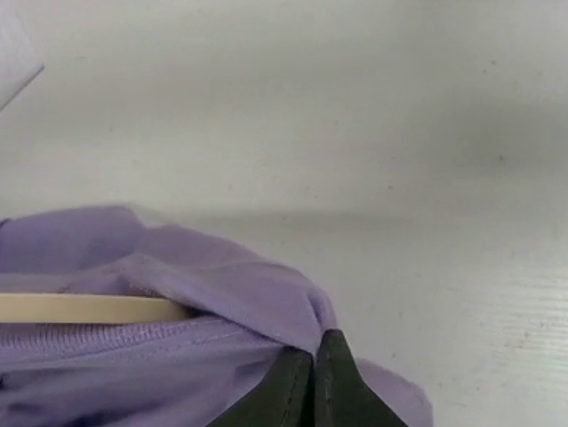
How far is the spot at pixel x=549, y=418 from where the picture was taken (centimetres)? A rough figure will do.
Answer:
Around 24 cm.
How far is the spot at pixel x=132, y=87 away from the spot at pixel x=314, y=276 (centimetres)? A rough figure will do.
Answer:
Around 21 cm.
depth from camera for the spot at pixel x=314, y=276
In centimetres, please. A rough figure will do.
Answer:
Around 32 cm.
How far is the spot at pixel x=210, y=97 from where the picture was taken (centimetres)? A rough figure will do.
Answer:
Around 40 cm.
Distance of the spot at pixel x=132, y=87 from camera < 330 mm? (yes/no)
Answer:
No.
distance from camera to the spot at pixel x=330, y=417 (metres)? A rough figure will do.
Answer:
Around 0.09 m.
